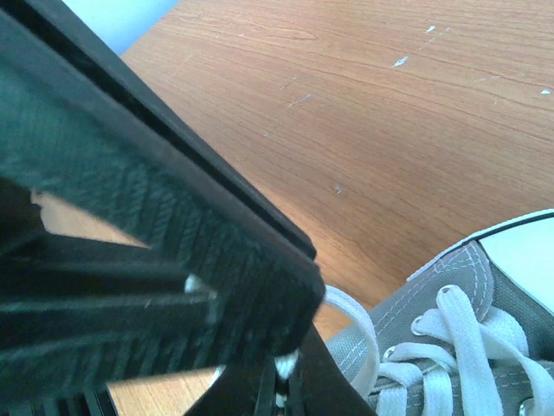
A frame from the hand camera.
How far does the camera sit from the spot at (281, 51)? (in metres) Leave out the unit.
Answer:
0.341
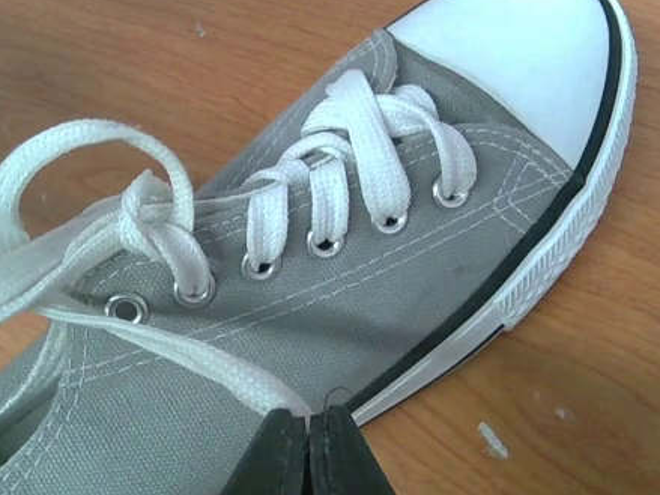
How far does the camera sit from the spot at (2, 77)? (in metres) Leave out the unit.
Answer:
0.260
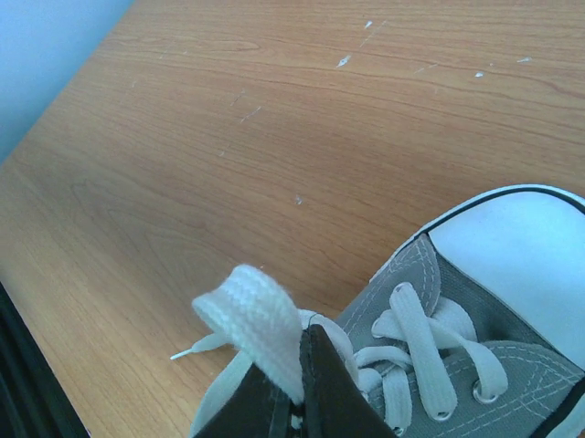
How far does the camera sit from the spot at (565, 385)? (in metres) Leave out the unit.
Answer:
0.118
